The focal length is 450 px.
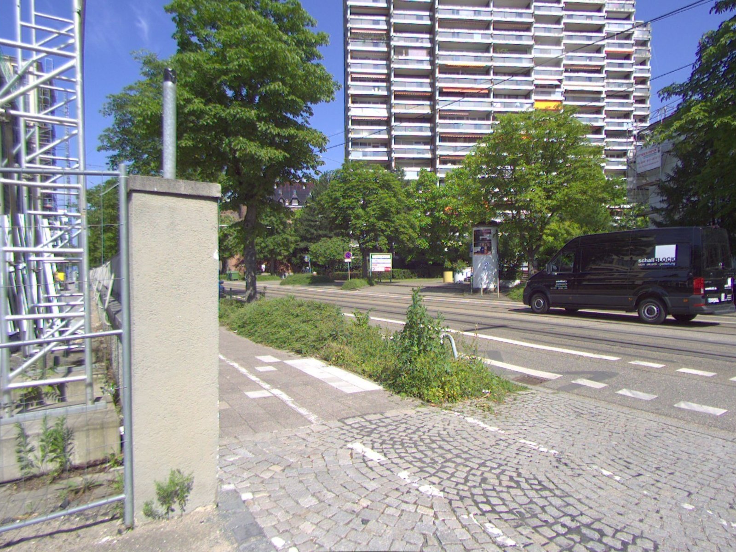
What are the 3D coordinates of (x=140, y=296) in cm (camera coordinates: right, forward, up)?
(-128, 257, -11)

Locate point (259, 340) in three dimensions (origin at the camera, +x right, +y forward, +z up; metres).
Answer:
(-2.36, 9.84, -1.34)

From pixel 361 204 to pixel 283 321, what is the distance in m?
30.8

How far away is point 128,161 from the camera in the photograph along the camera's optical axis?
24.5 metres

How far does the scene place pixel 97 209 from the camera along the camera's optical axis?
2397 centimetres

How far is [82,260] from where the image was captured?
3734 millimetres

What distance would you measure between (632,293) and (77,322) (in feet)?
43.4

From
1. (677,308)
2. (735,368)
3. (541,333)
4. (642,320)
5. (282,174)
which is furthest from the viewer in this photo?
(282,174)

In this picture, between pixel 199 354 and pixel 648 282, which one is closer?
pixel 199 354

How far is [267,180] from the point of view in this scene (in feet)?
45.7

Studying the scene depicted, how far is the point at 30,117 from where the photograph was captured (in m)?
3.49

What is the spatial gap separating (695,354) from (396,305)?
11.6 m

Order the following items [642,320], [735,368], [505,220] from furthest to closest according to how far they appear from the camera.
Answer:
[505,220]
[642,320]
[735,368]

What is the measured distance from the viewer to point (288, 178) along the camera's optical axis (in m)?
14.1

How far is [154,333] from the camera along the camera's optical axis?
260cm

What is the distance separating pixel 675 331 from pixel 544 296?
4.97 metres

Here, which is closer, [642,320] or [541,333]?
[541,333]

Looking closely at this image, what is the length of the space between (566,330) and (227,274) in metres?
67.3

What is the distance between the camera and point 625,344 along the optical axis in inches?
352

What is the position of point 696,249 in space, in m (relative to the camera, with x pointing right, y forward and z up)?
(8.31, 11.34, 0.65)

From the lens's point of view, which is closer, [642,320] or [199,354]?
[199,354]

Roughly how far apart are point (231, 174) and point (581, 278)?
37.4ft

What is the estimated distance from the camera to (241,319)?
459 inches
